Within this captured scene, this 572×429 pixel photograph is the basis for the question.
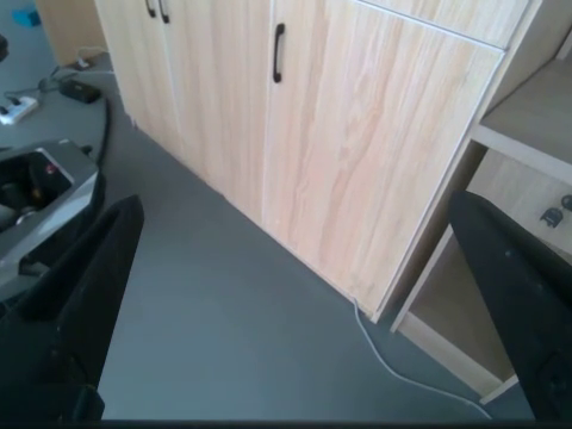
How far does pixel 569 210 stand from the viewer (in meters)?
0.57

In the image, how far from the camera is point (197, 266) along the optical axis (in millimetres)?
1070

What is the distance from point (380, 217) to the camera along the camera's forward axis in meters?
0.80

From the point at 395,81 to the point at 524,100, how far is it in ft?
0.65

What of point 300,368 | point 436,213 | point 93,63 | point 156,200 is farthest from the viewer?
point 93,63

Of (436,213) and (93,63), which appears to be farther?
(93,63)

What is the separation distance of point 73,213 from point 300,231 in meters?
0.58

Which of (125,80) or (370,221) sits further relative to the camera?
(125,80)

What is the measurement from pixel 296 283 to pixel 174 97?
61.2 cm

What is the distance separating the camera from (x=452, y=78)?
1.886ft

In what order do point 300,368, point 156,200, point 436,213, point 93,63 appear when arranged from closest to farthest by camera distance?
1. point 436,213
2. point 300,368
3. point 156,200
4. point 93,63

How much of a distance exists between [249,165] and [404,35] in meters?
0.51

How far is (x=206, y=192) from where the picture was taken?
4.047 ft

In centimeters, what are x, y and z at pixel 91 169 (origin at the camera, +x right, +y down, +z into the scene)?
(-51.3, -11.8, 100.6)

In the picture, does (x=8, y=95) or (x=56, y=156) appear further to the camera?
(x=8, y=95)

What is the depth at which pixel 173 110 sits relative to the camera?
111.6 cm

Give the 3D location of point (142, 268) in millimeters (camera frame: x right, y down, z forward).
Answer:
(-394, 150, 1055)

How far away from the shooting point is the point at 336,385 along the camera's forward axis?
91.6cm

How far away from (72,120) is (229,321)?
0.97 meters

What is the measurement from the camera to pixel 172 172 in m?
1.28

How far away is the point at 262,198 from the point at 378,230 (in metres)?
0.34

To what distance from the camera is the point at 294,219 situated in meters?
0.99

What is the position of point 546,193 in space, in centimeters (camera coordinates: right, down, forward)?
(36.6, -2.9, 58.0)
